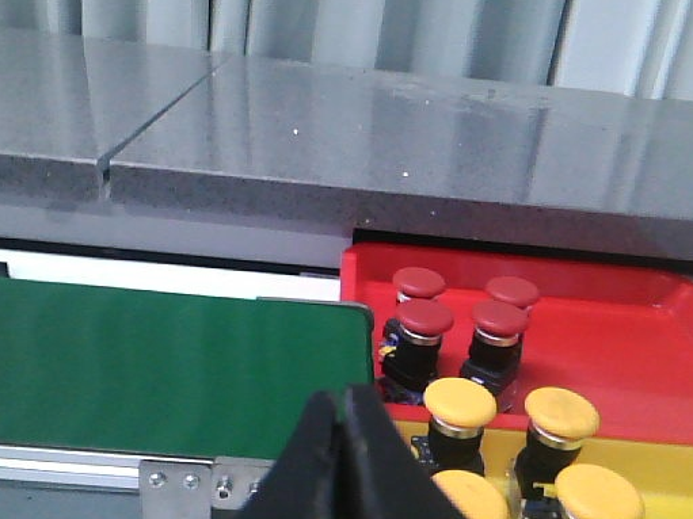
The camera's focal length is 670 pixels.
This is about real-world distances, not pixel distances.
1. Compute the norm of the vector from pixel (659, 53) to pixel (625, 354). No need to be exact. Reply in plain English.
Looks like 789 millimetres.
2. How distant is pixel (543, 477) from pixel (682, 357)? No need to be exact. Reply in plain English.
Somewhere around 261 millimetres.
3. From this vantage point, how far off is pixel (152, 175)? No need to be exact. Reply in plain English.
Depth: 581 millimetres.
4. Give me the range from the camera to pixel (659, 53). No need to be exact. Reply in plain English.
Maybe 1143 millimetres.
